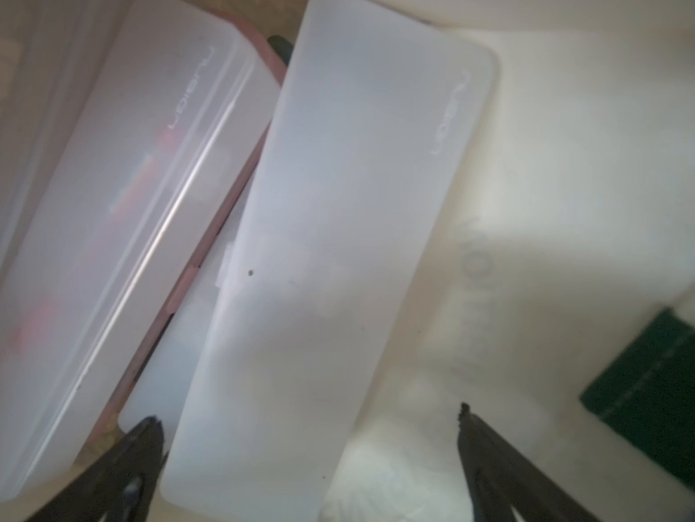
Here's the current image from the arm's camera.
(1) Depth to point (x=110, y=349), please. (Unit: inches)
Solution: It's 4.7 inches away.
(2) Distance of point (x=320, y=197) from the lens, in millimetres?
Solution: Approximately 113 millimetres.
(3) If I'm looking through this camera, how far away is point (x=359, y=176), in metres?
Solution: Close to 0.113 metres.
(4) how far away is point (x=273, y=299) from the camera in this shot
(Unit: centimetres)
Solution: The camera is 11.5 centimetres from point (x=273, y=299).
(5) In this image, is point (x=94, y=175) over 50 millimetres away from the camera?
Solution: Yep
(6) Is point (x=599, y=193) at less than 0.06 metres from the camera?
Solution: Nope
